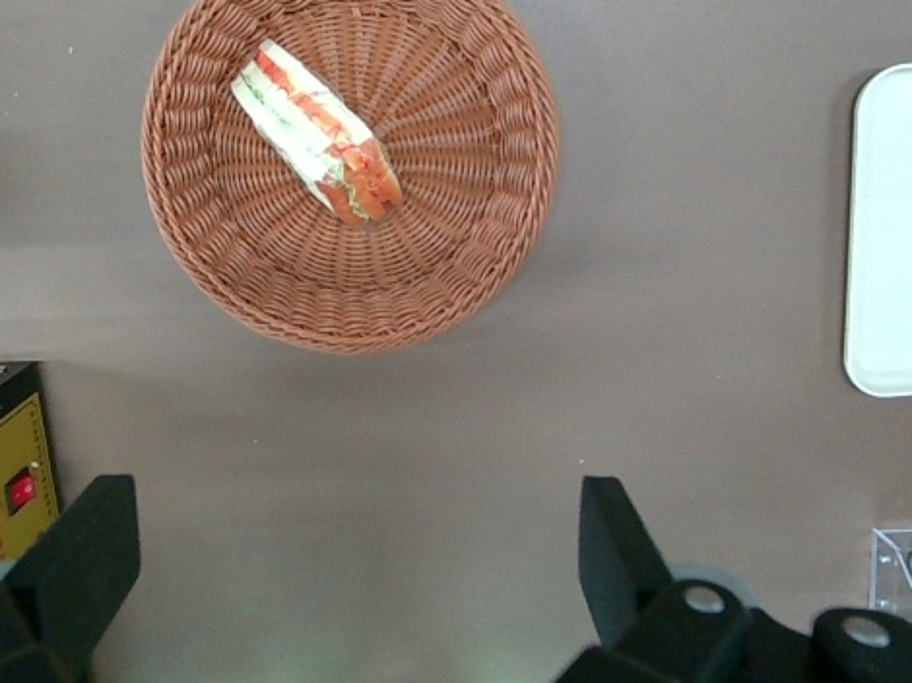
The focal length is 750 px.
With a reach of 20cm from the fingertips, would the gripper be unable to touch the wicker basket at (208, 247) without moving the arm?
[a] No
[b] Yes
Answer: [b]
To come in line with the stationary gripper, must the sandwich move to the left?
[a] Yes
[b] No
Answer: [b]
If someone slid the sandwich over to the wicker basket at (208, 247), would it travel up or down in the frame?
[a] down
[b] up
Answer: [a]
With a forward move of 20cm, do the fingertips end up short of where they'd be level with the sandwich?
[a] Yes
[b] No
Answer: [a]
